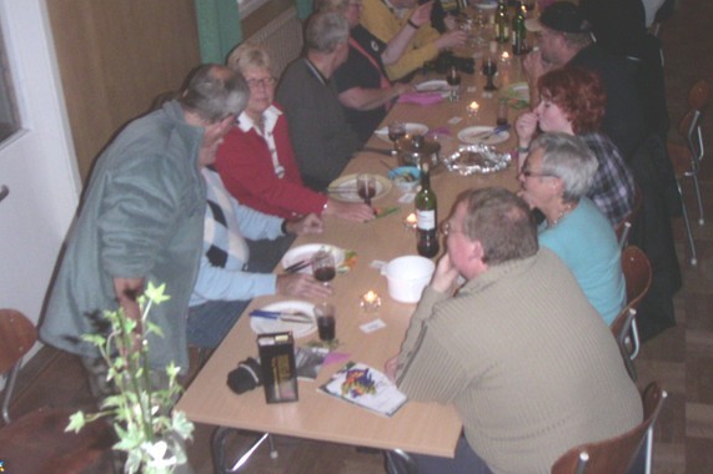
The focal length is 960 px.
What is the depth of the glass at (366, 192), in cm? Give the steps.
Opposite edges: (365, 174), (367, 206)
Physical span ≈ 11.7 cm
Apparent span = √((367 - 365)² + (206 - 174)²) = 32 px
Distance = focal length · physical span / apparent span = 960 · 11.7 / 32 = 351.0 cm
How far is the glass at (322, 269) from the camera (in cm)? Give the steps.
Opposite edges: (324, 249), (324, 284)
Physical span ≈ 10.3 cm
Apparent span = 284 - 249 = 35 px
Distance = focal length · physical span / apparent span = 960 · 10.3 / 35 = 282.5 cm
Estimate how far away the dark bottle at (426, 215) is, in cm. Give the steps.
Opposite edges: (424, 161), (428, 258)
Physical span ≈ 32.6 cm
Apparent span = √((428 - 424)² + (258 - 161)²) = 97 px
Distance = focal length · physical span / apparent span = 960 · 32.6 / 97 = 322.6 cm
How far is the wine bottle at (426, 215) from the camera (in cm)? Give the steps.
Opposite edges: (424, 160), (428, 258)
Physical span ≈ 32.8 cm
Apparent span = √((428 - 424)² + (258 - 160)²) = 98 px
Distance = focal length · physical span / apparent span = 960 · 32.8 / 98 = 321.3 cm
